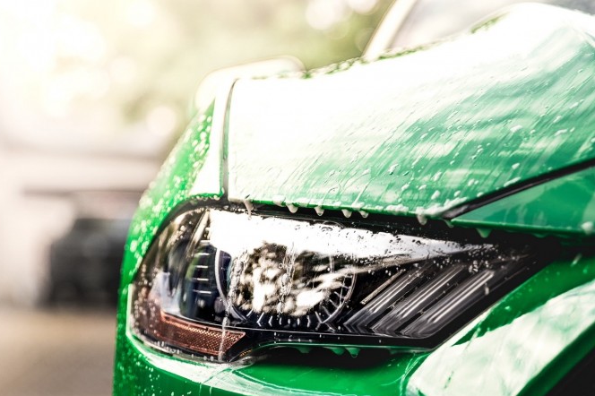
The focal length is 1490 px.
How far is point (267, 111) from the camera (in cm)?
192.7
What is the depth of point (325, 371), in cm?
170.8
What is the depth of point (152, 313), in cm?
188.1
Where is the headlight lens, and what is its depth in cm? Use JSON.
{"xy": [313, 283], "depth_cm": 173.7}
